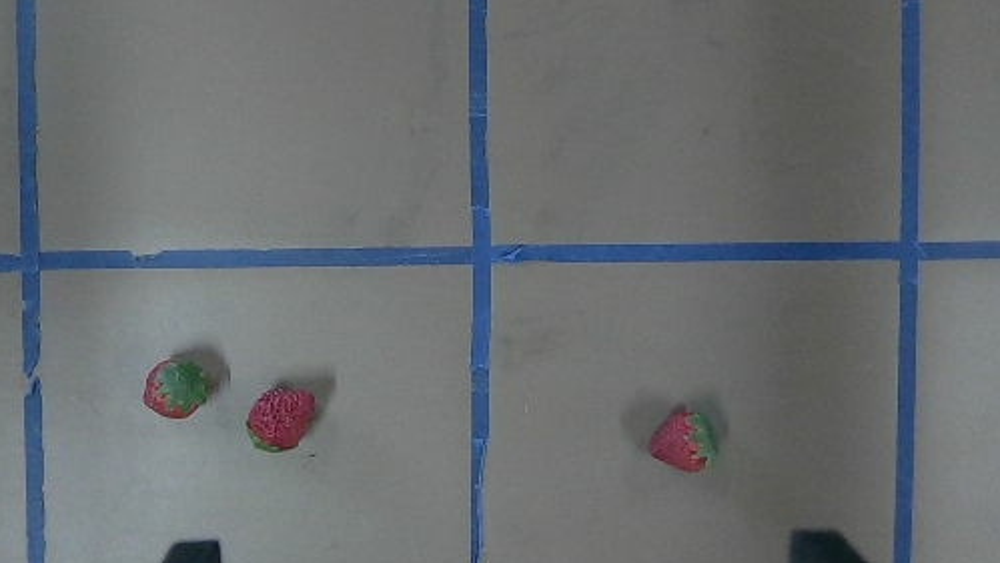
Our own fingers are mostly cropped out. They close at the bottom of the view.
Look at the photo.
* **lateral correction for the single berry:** Right
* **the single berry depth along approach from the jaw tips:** 326 millimetres
